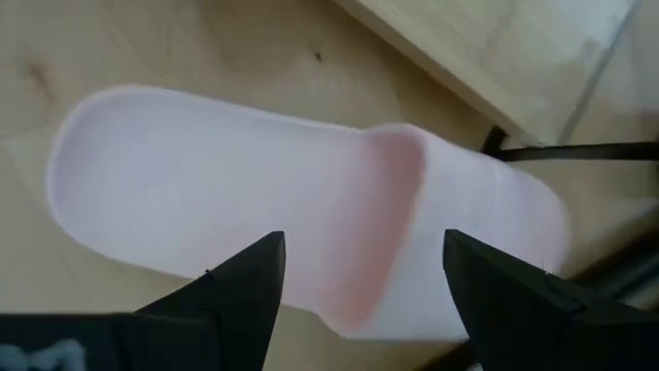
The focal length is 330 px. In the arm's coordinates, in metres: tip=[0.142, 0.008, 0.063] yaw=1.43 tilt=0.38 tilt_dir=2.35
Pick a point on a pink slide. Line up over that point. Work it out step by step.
Pink slide: at (186, 173)
Going straight down, the gripper lands at: (320, 214)
Gap right in the image ~ -0.066 m
Gap up in the image ~ 0.022 m
Image right, in the arm's axes = (cos(yaw), sin(yaw)) = (cos(1.43), sin(1.43)) = (0.140, 0.990)
Image up, in the arm's axes = (-sin(yaw), cos(yaw)) = (-0.990, 0.140)
Move = gap right * image right + gap up * image up = -0.066 * (0.140, 0.990) + 0.022 * (-0.990, 0.140) = (-0.031, -0.062) m
Goal = tip + move = (0.142, 0.008) + (-0.031, -0.062) = (0.111, -0.054) m
Distance to move = sqrt((-0.031)**2 + (-0.062)**2) = 0.069 m
Lined up before the move (within 0.02 m)? 0.069 >= 0.02, so no
